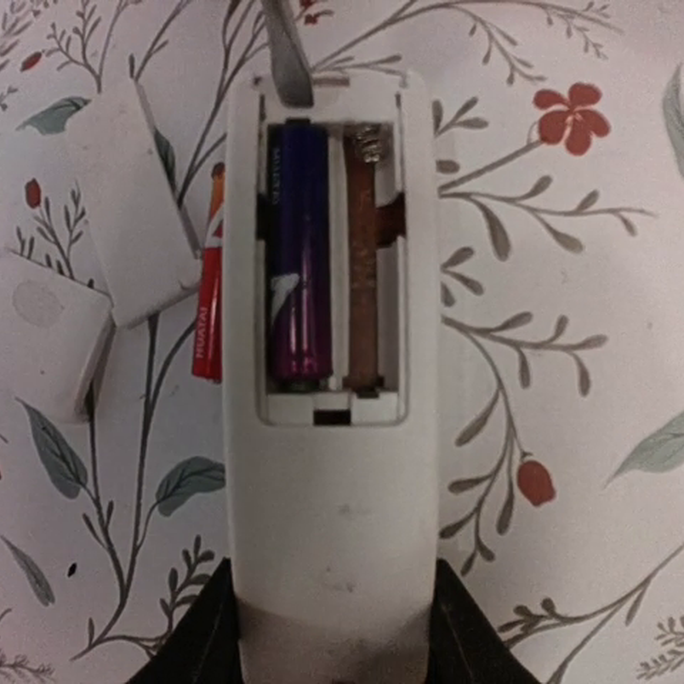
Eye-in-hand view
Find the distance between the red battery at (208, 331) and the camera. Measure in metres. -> 0.10 m
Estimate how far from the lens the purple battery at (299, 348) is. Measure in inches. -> 3 in
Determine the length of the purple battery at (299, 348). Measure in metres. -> 0.04 m
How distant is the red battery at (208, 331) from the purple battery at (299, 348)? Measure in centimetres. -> 3 cm
